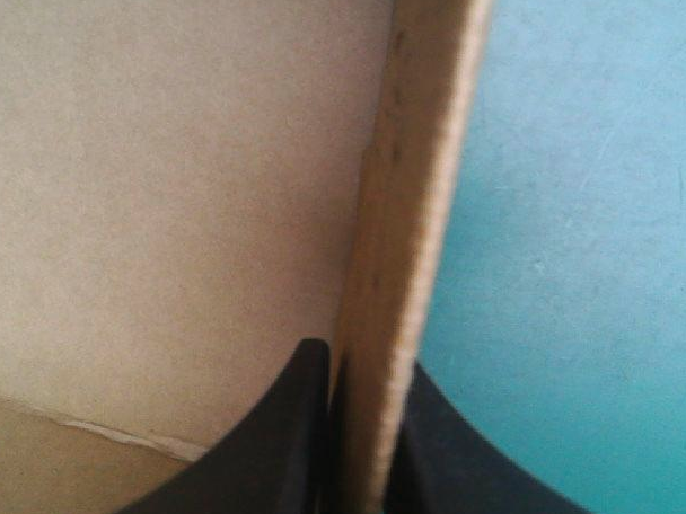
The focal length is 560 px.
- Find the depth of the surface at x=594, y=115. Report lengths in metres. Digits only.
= 0.161
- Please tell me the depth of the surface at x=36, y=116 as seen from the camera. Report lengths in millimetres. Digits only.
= 168
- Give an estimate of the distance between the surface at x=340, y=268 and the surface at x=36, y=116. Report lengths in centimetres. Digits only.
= 10.2
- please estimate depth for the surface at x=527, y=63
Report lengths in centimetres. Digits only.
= 15.8
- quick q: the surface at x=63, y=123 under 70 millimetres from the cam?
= no
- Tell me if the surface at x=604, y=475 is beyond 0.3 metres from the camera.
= no
